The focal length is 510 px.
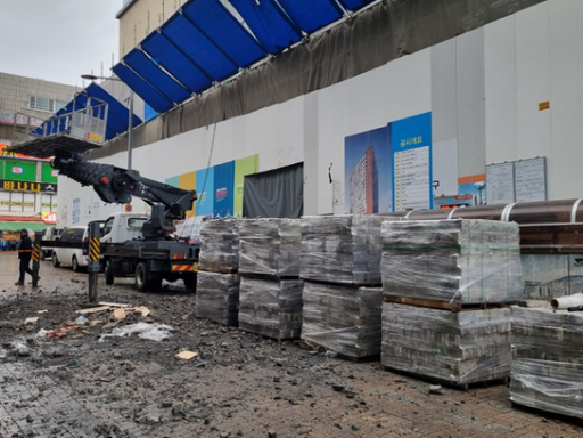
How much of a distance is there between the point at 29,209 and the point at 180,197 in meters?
51.8

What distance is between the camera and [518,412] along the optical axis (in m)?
4.48

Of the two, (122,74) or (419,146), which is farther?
(122,74)

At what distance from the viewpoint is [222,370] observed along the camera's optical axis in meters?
5.73

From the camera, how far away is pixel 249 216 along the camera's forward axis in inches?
702

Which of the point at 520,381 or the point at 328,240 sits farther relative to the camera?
the point at 328,240

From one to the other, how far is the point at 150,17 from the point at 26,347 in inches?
969

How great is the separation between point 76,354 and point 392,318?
13.2 feet

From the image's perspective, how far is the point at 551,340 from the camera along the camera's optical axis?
437 cm

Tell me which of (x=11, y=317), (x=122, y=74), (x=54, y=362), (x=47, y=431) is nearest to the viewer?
(x=47, y=431)

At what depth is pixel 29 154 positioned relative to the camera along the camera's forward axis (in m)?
15.8

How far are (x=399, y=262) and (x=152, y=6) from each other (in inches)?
1031

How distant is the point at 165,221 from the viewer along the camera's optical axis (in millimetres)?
15007

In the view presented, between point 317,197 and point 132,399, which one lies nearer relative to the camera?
point 132,399

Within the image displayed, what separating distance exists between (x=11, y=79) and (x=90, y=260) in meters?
58.8

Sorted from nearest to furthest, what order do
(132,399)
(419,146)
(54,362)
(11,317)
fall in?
1. (132,399)
2. (54,362)
3. (11,317)
4. (419,146)

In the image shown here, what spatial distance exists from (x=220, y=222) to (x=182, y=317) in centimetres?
191

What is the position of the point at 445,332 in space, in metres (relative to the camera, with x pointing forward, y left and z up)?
(5.22, -1.57, -1.15)

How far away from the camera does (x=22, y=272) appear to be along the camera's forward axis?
15.3 metres

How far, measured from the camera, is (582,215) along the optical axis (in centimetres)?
659

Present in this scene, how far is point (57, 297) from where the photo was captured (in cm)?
1219

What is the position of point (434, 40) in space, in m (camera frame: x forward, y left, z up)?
(11.73, -3.26, 4.08)

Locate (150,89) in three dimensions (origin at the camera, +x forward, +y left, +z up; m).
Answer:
(22.61, 6.33, 5.82)
